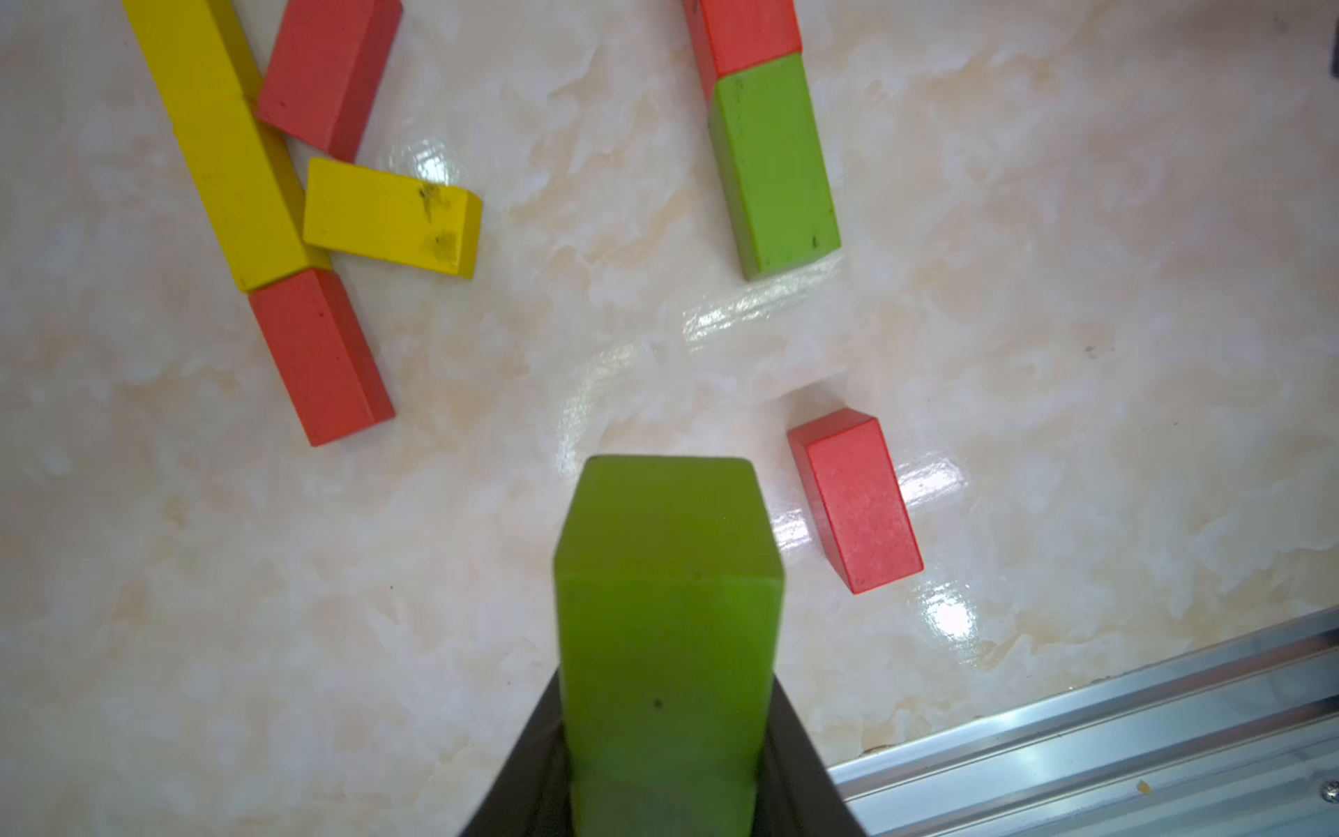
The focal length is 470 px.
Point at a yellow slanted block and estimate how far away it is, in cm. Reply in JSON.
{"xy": [383, 216], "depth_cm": 17.5}
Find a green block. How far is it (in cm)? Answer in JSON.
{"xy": [667, 562], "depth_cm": 6.2}
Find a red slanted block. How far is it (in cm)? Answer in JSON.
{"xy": [332, 47], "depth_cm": 16.9}
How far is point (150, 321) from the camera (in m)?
0.196
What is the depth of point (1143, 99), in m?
0.178
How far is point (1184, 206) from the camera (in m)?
0.183
